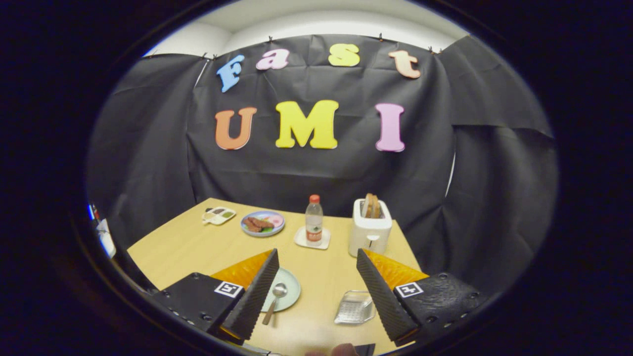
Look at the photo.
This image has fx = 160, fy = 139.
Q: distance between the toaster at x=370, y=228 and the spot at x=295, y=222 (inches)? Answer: 16.2
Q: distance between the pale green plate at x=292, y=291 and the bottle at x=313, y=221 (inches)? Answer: 10.8
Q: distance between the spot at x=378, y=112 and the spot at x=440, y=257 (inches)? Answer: 40.9
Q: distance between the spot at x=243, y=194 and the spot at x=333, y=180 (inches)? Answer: 23.0
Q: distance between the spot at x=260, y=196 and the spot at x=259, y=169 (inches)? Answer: 7.5
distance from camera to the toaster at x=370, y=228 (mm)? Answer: 439
